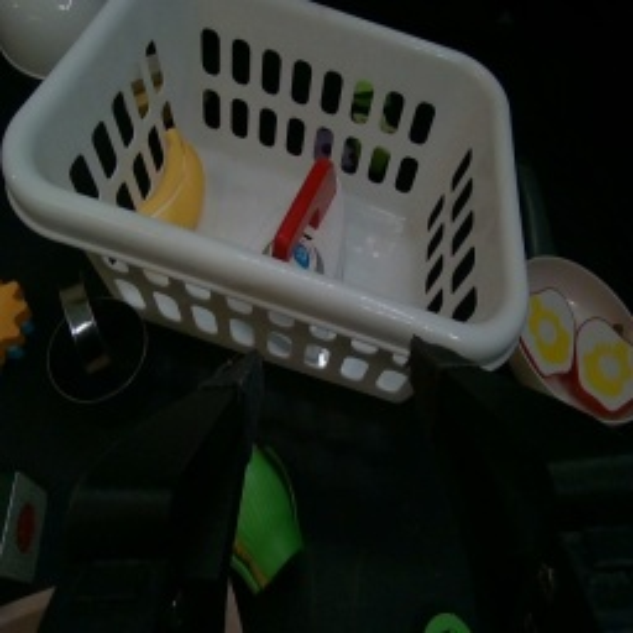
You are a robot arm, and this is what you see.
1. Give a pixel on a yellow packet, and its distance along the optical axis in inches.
yellow packet not found
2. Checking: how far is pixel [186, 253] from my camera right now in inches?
7.8
